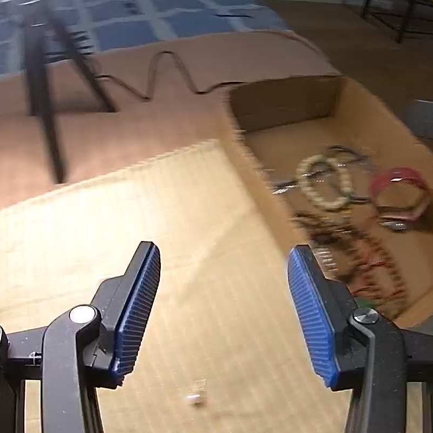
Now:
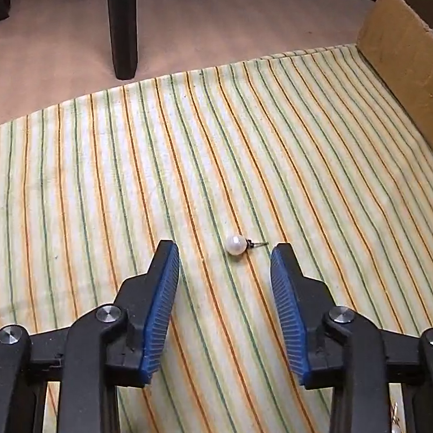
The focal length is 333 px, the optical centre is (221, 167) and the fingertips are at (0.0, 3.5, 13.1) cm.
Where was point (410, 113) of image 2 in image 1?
[249, 188]
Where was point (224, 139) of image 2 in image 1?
[113, 223]
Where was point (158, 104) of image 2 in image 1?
[76, 201]
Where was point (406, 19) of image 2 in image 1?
[228, 124]
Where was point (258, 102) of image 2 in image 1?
[136, 195]
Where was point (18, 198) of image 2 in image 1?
[1, 257]
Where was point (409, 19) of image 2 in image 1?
[228, 124]
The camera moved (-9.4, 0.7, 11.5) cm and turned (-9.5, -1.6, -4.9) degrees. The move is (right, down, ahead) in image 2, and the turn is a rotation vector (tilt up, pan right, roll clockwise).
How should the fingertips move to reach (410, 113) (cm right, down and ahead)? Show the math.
Match in image 1: (249, 188)
Lens distortion: too large to triangulate
Depth by eye ≈ 19.7 cm
Right of the camera ≈ 12.8 cm
Down from the camera ≈ -3.7 cm
From the fingertips = (right, down, depth) − fingertips = (12.8, -3.7, 19.7) − (0.0, 3.5, 13.1) = (12.8, -7.2, 6.6) cm
Is that point where the fingertips would close? no
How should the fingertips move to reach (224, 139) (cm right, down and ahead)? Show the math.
Match in image 1: (113, 223)
Lens distortion: too large to triangulate
Depth by eye ≈ 17.1 cm
Right of the camera = (x − centre x) × depth ÷ focal length = (224 − 221) × 17.1 ÷ 333 = 0.2 cm
Down from the camera = (y − centre y) × depth ÷ focal length = (139 − 167) × 17.1 ÷ 333 = -1.4 cm
From the fingertips = (right, down, depth) − fingertips = (0.2, -1.4, 17.1) − (0.0, 3.5, 13.1) = (0.2, -4.9, 4.0) cm
Is that point where the fingertips would close? no
